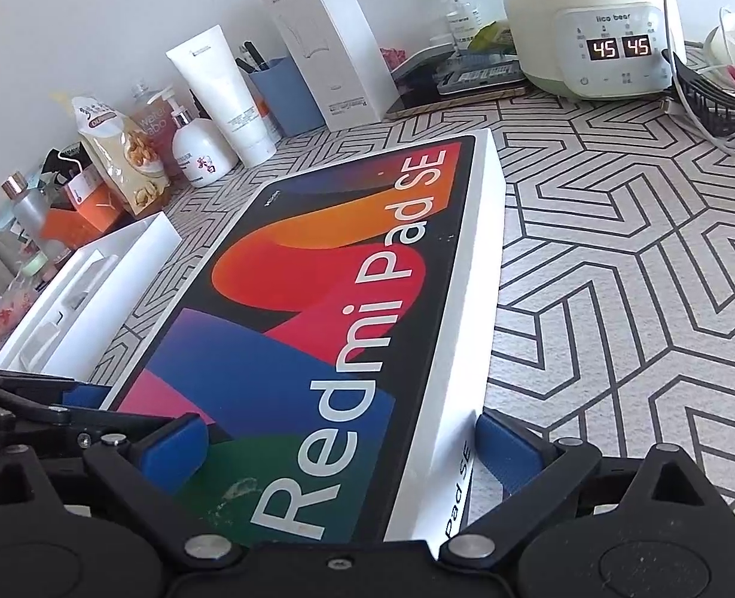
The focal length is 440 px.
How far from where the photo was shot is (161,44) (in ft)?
1.791

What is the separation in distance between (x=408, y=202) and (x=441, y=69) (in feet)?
1.152

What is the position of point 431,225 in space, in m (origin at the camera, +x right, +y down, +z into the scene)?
(0.026, -0.030, 0.180)

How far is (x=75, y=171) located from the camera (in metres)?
0.614

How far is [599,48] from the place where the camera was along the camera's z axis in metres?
0.267

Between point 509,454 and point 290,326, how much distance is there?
0.316 feet

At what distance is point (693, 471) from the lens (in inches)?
2.63

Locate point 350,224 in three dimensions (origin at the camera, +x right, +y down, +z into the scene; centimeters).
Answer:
(-0.8, -3.4, 20.5)

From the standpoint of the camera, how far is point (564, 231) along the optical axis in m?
0.223

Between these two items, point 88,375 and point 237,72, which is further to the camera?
point 237,72

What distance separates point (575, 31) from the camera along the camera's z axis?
267 millimetres

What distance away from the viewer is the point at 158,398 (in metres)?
0.167

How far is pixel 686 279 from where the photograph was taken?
0.548 ft

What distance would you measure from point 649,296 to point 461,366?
0.353 feet

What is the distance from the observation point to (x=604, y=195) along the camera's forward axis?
0.760 ft

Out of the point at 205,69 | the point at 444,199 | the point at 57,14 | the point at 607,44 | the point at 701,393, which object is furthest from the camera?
the point at 57,14

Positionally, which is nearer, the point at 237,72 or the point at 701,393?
the point at 701,393

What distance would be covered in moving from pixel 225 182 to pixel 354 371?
18.08 inches

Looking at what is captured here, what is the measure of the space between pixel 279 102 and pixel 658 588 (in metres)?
0.577

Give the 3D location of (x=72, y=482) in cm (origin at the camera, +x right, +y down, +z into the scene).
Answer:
(-6.1, 3.8, 7.2)

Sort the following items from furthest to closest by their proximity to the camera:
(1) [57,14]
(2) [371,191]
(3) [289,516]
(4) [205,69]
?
(1) [57,14] → (4) [205,69] → (2) [371,191] → (3) [289,516]

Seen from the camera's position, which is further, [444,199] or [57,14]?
[57,14]

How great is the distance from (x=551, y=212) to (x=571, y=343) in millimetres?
98
